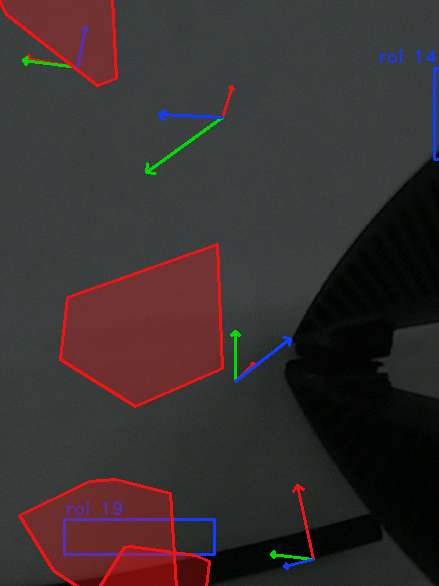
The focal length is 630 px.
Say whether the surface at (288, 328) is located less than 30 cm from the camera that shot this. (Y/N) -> Y.
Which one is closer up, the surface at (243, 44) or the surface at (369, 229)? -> The surface at (369, 229).
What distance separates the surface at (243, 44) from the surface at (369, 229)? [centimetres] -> 5.0 cm.
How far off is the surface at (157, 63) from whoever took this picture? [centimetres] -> 12.1 cm.
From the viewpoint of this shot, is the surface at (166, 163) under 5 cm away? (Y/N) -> N.
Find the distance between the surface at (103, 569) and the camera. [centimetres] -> 10.5 cm.
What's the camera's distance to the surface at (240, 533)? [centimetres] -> 11.4 cm.
